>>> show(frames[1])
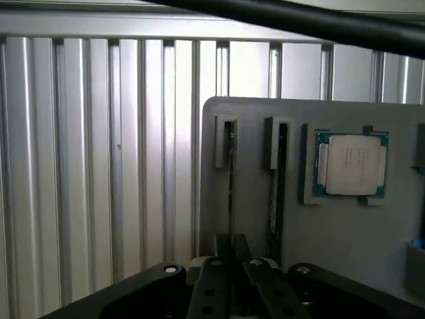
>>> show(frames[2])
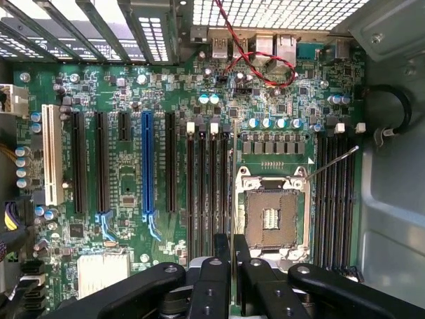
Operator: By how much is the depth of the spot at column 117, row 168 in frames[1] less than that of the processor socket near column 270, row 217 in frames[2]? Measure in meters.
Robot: 0.057 m
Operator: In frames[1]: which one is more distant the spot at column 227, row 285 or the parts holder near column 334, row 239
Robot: The parts holder near column 334, row 239
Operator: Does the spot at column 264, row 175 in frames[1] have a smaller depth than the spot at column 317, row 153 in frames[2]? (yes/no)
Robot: Yes
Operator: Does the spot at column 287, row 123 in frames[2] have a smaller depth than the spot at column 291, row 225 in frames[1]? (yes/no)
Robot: No
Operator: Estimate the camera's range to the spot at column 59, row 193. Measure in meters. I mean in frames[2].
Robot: 0.239 m
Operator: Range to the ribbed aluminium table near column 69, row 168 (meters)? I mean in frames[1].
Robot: 0.207 m
